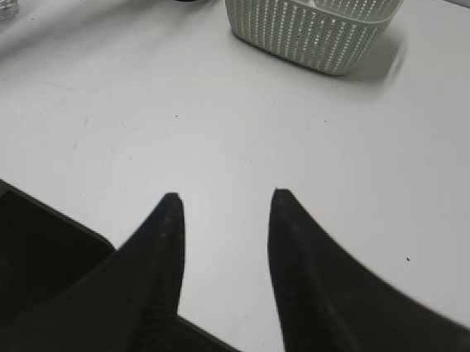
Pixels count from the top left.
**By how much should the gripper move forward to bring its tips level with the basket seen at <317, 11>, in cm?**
Around 34.2 cm to go.

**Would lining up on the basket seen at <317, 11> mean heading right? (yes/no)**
Yes

